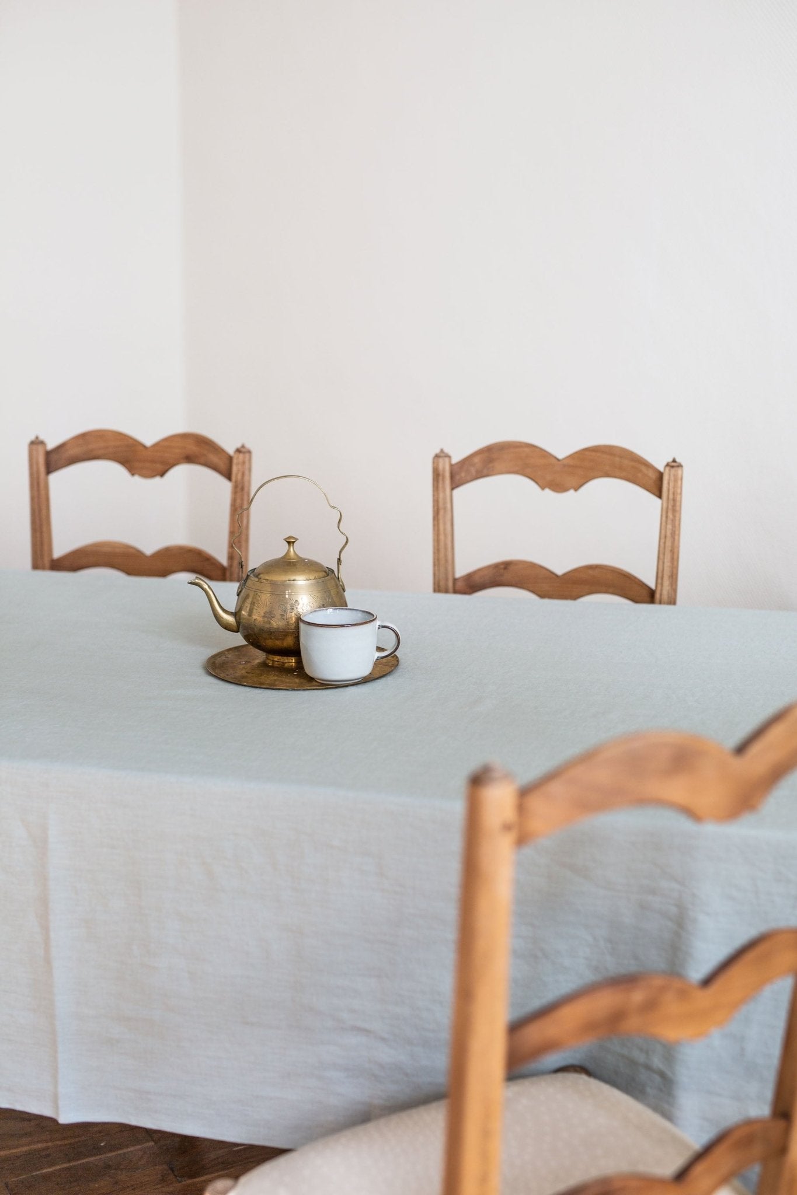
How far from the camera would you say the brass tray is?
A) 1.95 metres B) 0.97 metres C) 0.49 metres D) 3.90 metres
A
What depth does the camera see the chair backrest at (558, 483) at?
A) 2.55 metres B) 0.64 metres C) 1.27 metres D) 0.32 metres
A
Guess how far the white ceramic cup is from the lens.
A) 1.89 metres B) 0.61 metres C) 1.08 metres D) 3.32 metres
A
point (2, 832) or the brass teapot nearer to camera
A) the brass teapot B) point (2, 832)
B
